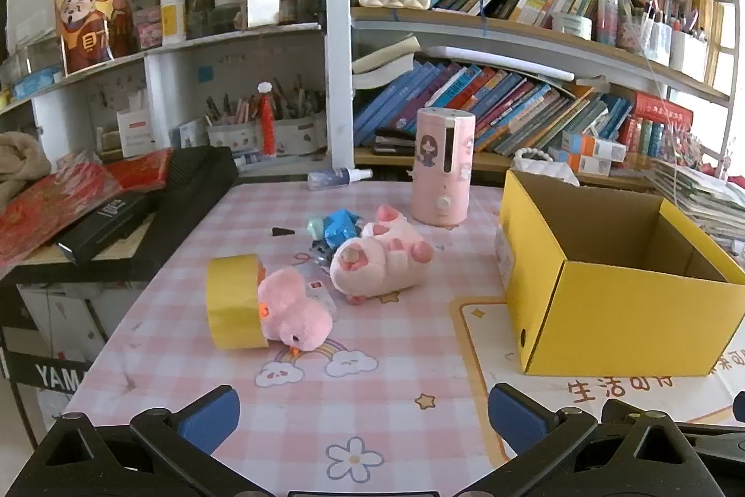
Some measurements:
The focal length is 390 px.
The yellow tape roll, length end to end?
8.1 centimeters
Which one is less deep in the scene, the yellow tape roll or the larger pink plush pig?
the yellow tape roll
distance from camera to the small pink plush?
32.7 centimeters
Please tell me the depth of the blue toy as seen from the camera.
40.3 centimeters
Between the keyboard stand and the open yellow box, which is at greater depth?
the keyboard stand
